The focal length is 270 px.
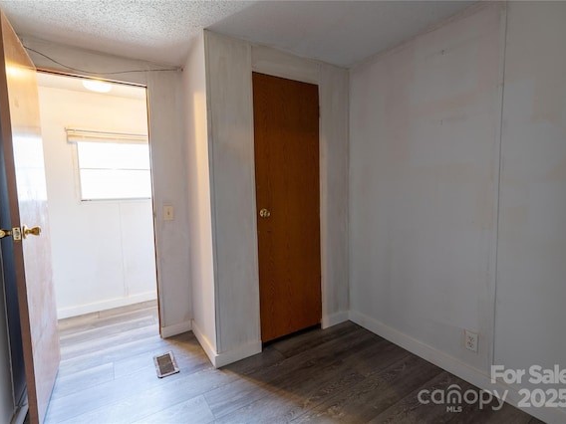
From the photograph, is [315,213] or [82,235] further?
[82,235]

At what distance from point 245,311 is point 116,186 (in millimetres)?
2092

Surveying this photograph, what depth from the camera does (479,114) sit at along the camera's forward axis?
5.30ft

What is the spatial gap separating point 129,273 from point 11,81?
221 cm

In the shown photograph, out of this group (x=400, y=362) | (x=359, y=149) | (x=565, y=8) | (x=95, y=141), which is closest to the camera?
(x=565, y=8)

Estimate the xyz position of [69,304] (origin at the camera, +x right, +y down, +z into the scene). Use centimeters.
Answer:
(-217, 93, 268)

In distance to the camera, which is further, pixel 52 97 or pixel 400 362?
pixel 52 97

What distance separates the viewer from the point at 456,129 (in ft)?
5.66

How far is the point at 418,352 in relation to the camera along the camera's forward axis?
79.1 inches

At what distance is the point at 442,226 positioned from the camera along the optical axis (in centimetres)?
183

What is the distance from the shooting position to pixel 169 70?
7.40ft

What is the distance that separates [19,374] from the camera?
155 cm

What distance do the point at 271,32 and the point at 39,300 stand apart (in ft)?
7.08

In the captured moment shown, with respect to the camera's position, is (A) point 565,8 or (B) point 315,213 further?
(B) point 315,213

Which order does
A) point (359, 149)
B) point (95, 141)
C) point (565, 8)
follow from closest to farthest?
point (565, 8), point (359, 149), point (95, 141)

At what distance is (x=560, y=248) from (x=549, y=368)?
63 cm

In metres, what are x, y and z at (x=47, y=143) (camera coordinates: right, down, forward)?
(-2.28, -0.66, 2.55)

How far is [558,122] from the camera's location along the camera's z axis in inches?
52.8

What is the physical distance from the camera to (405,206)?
2.04 m

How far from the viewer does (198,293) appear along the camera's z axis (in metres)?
2.22

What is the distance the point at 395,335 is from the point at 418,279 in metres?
0.53

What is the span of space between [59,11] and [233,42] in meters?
0.99

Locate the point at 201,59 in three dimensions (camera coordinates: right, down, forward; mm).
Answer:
(-549, -1029, 1807)
